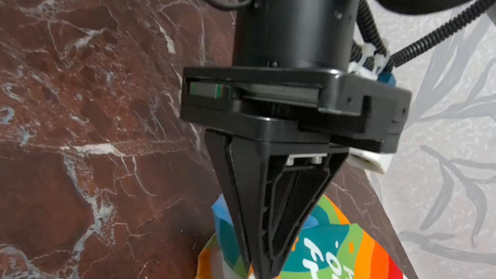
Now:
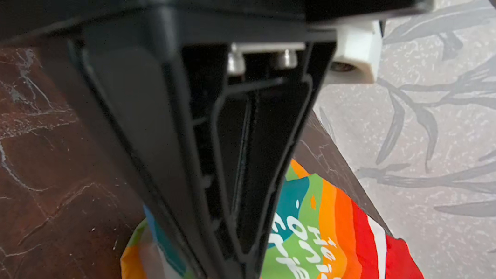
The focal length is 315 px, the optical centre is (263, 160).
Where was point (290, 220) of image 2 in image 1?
[329, 256]
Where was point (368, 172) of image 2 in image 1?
[411, 236]
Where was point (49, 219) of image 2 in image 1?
[156, 217]
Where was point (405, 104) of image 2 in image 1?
[455, 176]
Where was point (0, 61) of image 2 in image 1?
[140, 102]
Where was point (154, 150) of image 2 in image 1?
moved
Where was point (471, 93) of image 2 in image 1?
out of view
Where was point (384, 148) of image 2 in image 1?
[430, 215]
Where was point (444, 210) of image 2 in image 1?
out of view
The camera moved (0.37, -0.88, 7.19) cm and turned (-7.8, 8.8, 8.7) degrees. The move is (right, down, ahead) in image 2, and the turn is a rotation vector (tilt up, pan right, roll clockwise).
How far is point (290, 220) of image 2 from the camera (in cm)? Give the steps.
Same point in image 1: (329, 256)
Lens distortion: small, but non-square pixels can throw off triangulation
Estimated depth ~ 27.1 cm
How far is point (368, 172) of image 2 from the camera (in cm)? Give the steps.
Same point in image 1: (411, 236)
Lens distortion: small, but non-square pixels can throw off triangulation
Estimated depth ~ 68.1 cm
